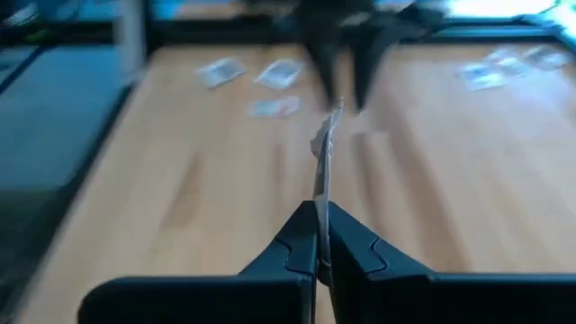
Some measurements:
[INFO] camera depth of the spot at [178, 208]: 31.0 cm
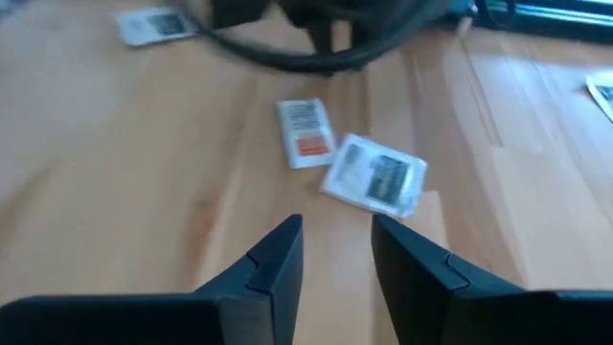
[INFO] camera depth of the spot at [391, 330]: 14.7 cm
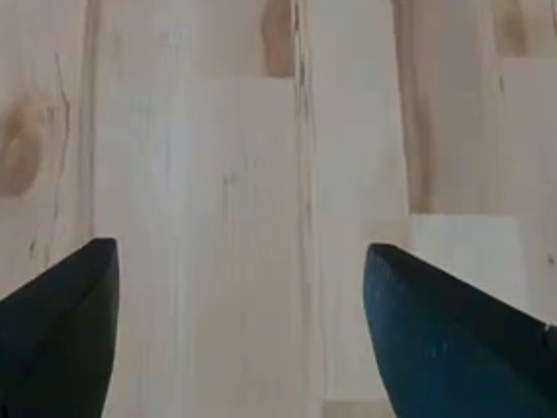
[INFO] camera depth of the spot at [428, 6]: 27.5 cm
